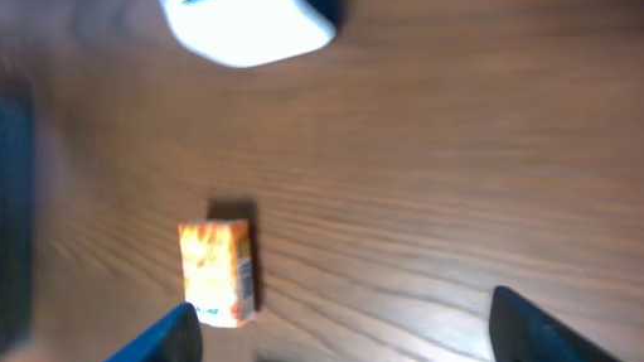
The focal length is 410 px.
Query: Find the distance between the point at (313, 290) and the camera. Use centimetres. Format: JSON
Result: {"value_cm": 27.6}
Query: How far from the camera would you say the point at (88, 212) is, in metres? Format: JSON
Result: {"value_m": 0.427}
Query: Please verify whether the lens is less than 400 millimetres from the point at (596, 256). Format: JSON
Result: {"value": true}
